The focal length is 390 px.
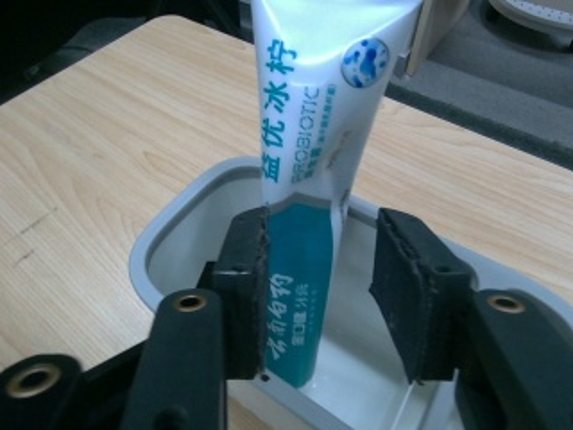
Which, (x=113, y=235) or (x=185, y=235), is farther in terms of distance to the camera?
(x=113, y=235)

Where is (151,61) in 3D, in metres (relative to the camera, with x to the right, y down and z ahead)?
(-0.142, -0.161, 0.409)

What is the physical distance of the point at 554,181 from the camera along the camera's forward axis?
1.005ft

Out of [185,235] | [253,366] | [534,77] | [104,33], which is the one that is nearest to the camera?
[253,366]

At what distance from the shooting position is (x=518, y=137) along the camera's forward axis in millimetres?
1154

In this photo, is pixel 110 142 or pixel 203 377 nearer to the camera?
pixel 203 377

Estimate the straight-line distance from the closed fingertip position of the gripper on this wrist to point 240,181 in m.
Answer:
0.072

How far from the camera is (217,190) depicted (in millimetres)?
172

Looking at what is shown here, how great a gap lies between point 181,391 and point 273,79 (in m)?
0.080

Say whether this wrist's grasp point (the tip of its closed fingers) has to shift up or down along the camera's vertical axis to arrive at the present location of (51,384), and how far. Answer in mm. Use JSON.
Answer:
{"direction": "down", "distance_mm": 18}

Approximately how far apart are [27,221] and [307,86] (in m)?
0.276

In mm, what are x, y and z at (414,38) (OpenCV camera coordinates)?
(421, -581, 1272)

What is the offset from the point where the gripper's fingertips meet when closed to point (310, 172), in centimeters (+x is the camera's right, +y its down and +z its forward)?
(-0.2, -1.9, 0.5)

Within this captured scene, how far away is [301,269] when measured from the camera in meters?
0.129

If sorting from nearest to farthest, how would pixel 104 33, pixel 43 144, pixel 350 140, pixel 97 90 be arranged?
pixel 350 140
pixel 43 144
pixel 97 90
pixel 104 33

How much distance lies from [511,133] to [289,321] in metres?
1.246

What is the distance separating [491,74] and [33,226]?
1.462 metres

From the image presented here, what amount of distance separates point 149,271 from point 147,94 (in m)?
0.284

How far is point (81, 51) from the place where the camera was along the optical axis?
148.5 centimetres

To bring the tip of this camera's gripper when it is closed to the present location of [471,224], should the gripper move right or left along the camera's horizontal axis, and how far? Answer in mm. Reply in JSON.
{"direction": "right", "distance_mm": 126}

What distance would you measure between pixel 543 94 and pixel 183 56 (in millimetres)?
1300

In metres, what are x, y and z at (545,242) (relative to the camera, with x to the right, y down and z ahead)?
(0.184, 0.020, 0.273)

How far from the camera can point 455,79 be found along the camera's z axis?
4.333 ft

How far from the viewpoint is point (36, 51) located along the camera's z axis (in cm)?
131.7

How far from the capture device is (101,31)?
1461mm

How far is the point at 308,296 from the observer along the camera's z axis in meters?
0.148

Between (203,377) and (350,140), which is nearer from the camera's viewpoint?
(203,377)
